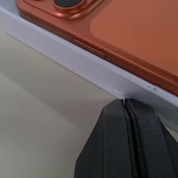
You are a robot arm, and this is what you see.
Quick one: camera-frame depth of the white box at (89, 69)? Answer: Close to 10.3 centimeters.
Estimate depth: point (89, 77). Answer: The camera is 10.8 centimeters from point (89, 77).
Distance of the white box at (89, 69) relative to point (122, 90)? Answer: Straight line: 1.7 centimeters.
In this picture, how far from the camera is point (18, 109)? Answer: 10.9 centimeters, roughly.
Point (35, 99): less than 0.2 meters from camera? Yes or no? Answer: yes
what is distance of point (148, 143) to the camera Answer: About 6.5 centimeters from the camera.
